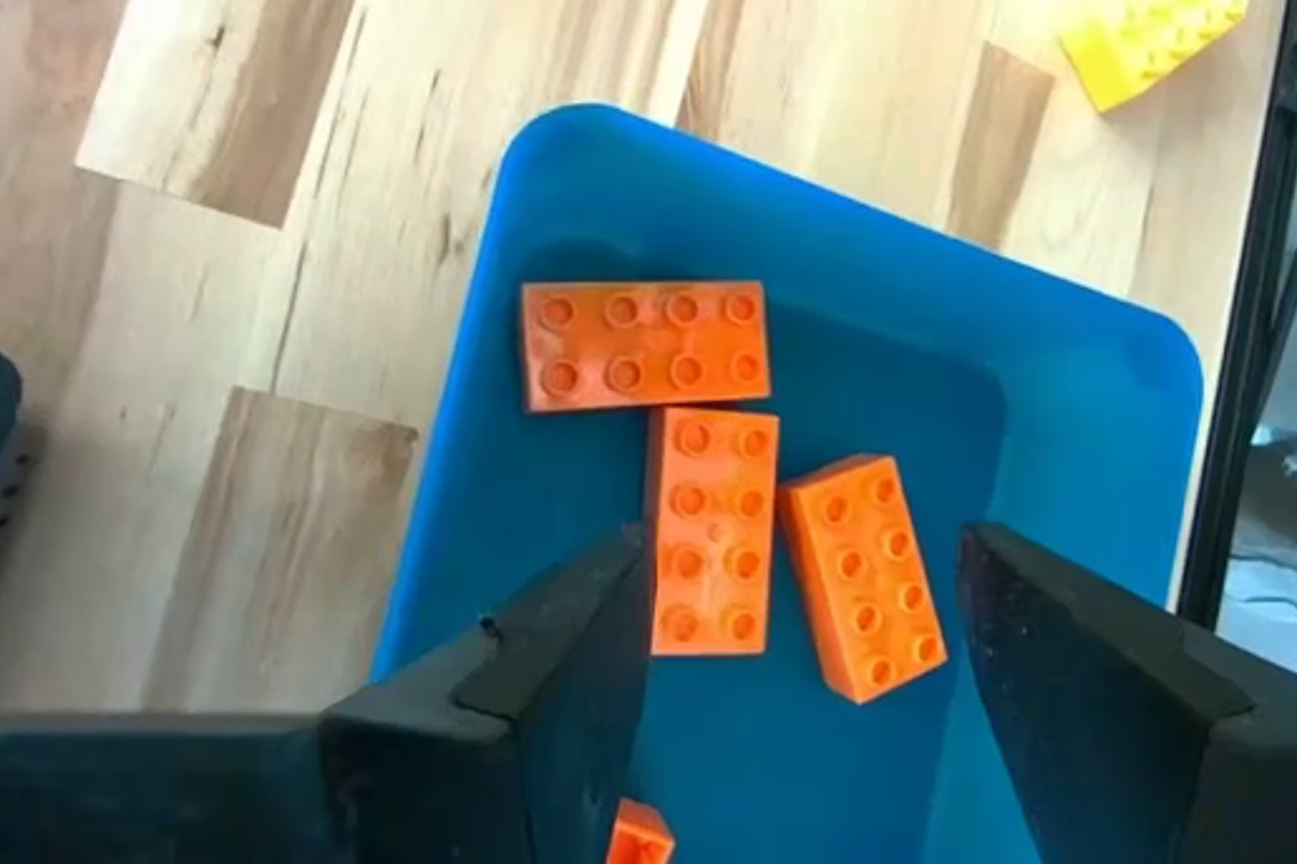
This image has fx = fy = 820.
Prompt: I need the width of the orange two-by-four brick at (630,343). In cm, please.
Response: Somewhere near 3.1 centimeters.

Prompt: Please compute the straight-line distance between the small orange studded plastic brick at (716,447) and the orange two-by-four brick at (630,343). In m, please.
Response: Roughly 0.035 meters.

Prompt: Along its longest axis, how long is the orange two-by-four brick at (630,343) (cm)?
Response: My estimate is 6.2 centimeters.

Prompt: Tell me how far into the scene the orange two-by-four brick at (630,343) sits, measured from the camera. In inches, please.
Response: The camera is 8.2 inches from the orange two-by-four brick at (630,343).

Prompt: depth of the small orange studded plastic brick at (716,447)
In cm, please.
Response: Roughly 21.6 centimeters from the viewpoint.

